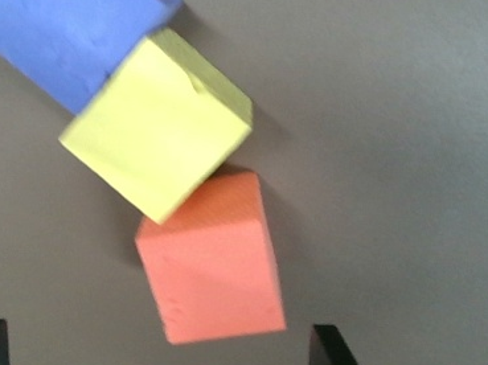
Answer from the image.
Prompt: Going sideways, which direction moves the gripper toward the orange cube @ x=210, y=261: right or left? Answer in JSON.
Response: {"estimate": "right"}

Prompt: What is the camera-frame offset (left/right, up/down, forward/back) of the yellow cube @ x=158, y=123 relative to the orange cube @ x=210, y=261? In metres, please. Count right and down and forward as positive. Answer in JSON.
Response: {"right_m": -0.024, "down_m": -0.064, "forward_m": -0.021}

